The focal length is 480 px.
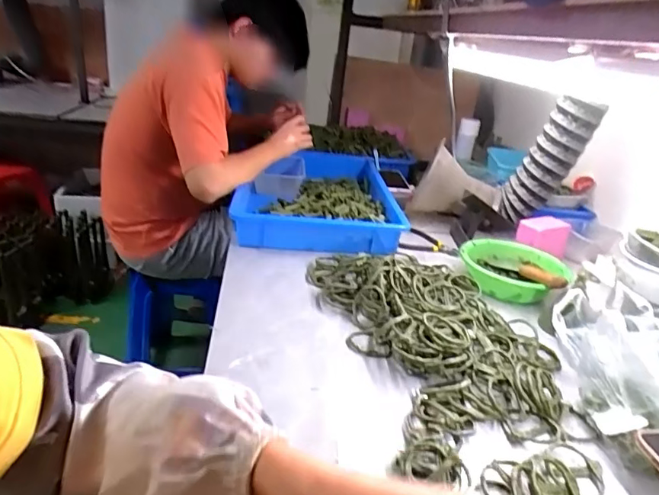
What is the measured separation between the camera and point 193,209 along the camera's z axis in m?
1.26

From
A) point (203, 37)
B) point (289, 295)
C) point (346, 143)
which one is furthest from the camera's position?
point (346, 143)

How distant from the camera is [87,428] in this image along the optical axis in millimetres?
305

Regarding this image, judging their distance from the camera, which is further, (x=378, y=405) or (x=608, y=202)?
(x=608, y=202)

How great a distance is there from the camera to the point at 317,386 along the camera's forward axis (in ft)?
2.08

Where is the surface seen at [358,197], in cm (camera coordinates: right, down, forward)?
(7.7, -13.4, 128.5)

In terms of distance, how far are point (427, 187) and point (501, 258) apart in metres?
0.24

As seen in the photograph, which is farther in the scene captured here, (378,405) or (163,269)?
(163,269)

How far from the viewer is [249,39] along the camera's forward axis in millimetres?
1320

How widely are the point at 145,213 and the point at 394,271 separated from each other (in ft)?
2.48

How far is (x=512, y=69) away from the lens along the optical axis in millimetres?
1022

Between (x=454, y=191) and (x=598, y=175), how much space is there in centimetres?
35.5

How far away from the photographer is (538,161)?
3.579ft

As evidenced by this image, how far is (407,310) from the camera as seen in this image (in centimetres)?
74.7

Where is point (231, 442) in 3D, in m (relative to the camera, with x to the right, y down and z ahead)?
(-0.055, 0.111, 0.274)

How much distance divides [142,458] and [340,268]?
616 millimetres

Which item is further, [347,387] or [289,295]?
[289,295]

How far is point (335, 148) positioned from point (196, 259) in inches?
22.74

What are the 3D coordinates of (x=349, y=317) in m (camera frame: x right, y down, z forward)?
(0.033, 0.116, 0.793)

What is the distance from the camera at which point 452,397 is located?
61.1 centimetres

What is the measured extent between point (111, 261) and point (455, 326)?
2.11 meters

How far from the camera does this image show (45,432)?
0.30 meters

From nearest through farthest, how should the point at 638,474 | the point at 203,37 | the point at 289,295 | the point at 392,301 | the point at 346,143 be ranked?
the point at 638,474 → the point at 392,301 → the point at 289,295 → the point at 203,37 → the point at 346,143
